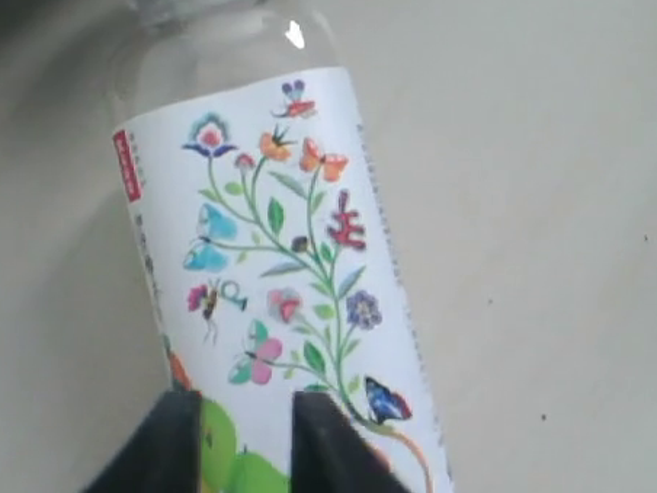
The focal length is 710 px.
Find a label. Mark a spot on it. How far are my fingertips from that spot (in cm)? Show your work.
Where the fingertips would meet: pixel (256, 444), depth ≈ 12.0 cm
Label: pixel (279, 294), depth ≈ 15.9 cm
Forward = object depth - fingertip depth = 15.9 - 12.0 = 3.9 cm
Right of the fingertips ≈ 0.6 cm
Down from the fingertips ≈ -2.3 cm
Total distance = √(forward² + right² + down²) = √(3.9² + 0.6² + (-2.3)²) = 4.6 cm
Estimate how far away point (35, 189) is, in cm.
22.0
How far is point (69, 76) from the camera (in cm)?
22.0
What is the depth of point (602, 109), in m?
0.220
